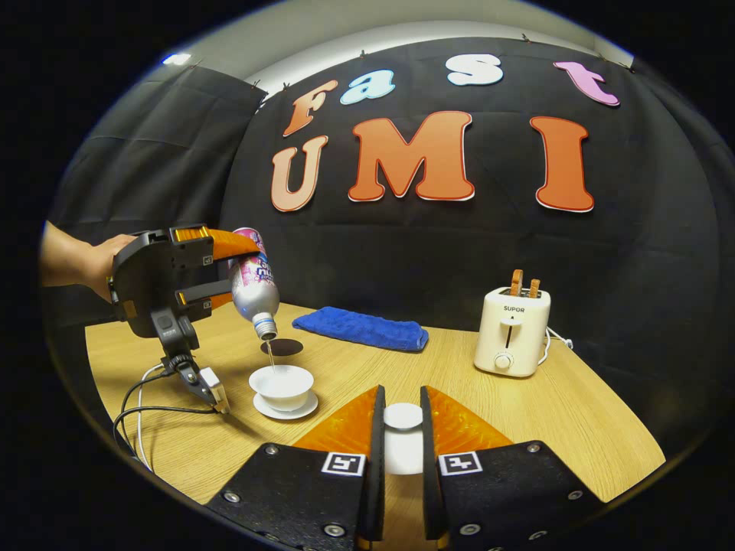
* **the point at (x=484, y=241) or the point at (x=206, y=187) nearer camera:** The point at (x=484, y=241).
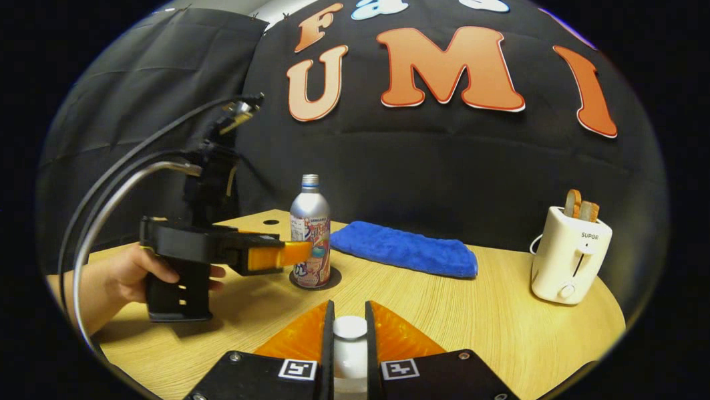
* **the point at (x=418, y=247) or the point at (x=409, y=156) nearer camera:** The point at (x=418, y=247).
